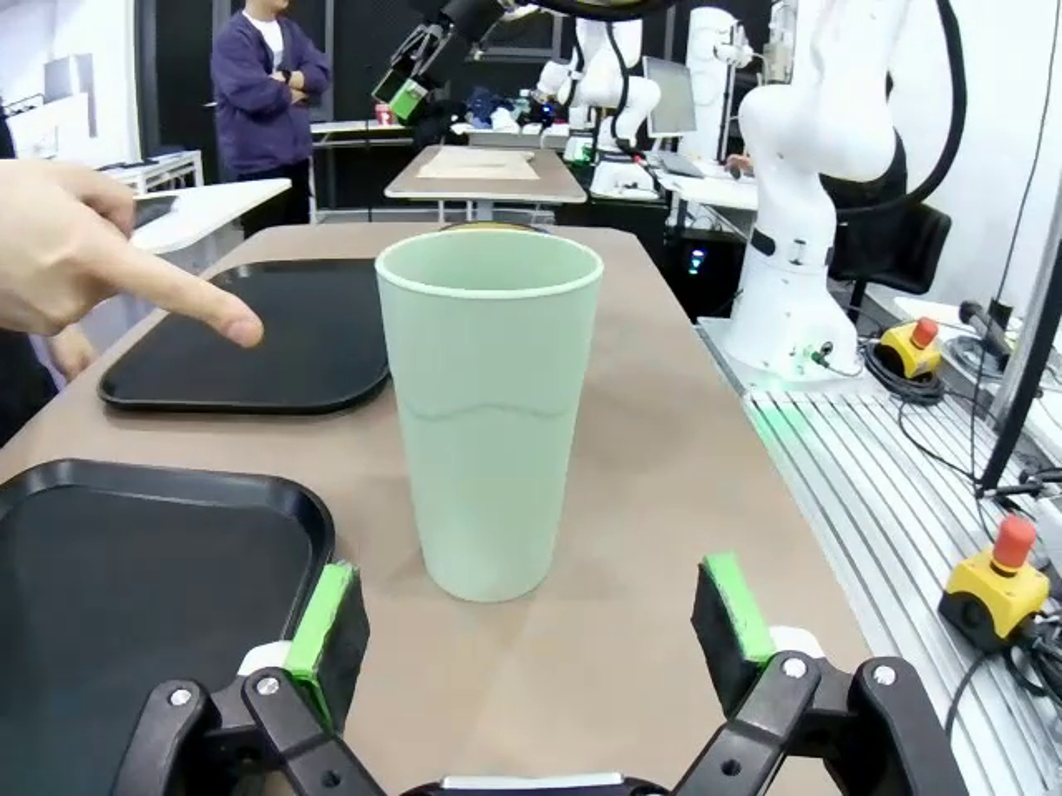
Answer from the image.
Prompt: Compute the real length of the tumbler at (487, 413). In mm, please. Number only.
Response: 170

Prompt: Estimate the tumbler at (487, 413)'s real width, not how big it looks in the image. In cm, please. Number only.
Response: 7.4

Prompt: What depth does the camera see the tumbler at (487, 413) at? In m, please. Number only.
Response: 0.215

